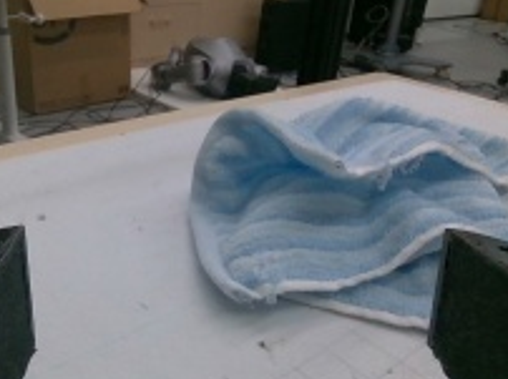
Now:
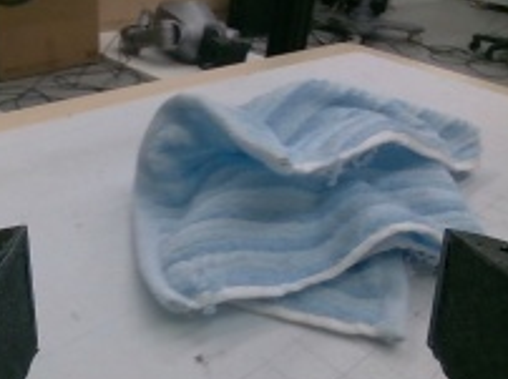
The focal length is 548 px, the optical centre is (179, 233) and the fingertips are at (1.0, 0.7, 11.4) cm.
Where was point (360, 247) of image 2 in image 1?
[410, 247]
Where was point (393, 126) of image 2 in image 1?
[437, 138]
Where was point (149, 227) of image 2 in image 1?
[207, 229]
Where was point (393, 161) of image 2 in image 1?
[437, 172]
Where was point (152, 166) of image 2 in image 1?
[208, 175]
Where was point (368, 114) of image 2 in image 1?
[411, 128]
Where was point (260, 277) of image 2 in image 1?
[317, 272]
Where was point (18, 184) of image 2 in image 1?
[81, 192]
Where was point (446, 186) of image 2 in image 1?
[489, 196]
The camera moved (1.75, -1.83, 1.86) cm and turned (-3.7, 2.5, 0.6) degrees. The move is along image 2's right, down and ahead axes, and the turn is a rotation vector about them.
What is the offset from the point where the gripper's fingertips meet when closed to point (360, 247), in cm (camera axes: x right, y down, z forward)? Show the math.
Match in image 1: (410, 247)
Lens distortion: small
With the camera's turn undone = (410, 247) rotated by (3.7, -2.5, -0.6) degrees = (382, 209)
Shift in y = 209 - 247 = -38 px
Pixels from centre = 209 - 233 = -24 px
Depth = (focal length · move down - pixels from centre · move ahead) / shift = (548 · (-1.83) - (-24) · 1.86) / (-38) = (-1002.84 - (-44.64)) / (-38) = -958.2 / (-38) = 25.2 cm
Right of the camera = (x - centre x) · depth / focal length = (360 - 179) · 25.2 / 548 = 8.3 cm
Down from the camera = (y - centre y) · depth / focal length = (247 - 233) · 25.2 / 548 = 0.6 cm
From the fingertips = (right, down, depth) - fingertips = (8.3, 0.6, 25.2) - (1.0, 0.7, 11.4) = (7.3, -0.1, 13.8) cm
Would closing now pinch that exact spot? no
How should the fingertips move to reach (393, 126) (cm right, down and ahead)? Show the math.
Match in image 1: (437, 138)
Lens distortion: small
With the camera's turn undone = (437, 138) rotated by (3.7, -2.5, -0.6) degrees = (410, 101)
Shift in y = 101 - 126 = -25 px
Pixels from centre = 101 - 233 = -132 px
Depth = (focal length · move down - pixels from centre · move ahead) / shift = (548 · (-1.83) - (-132) · 1.86) / (-25) = (-1002.84 - (-245.52)) / (-25) = -757.32 / (-25) = 30.3 cm
Right of the camera = (x - centre x) · depth / focal length = (393 - 179) · 30.3 / 548 = 11.8 cm
Down from the camera = (y - centre y) · depth / focal length = (126 - 233) · 30.3 / 548 = -5.9 cm
From the fingertips = (right, down, depth) - fingertips = (11.8, -5.9, 30.3) - (1.0, 0.7, 11.4) = (10.8, -6.6, 18.9) cm
Would closing now pinch that exact spot? no
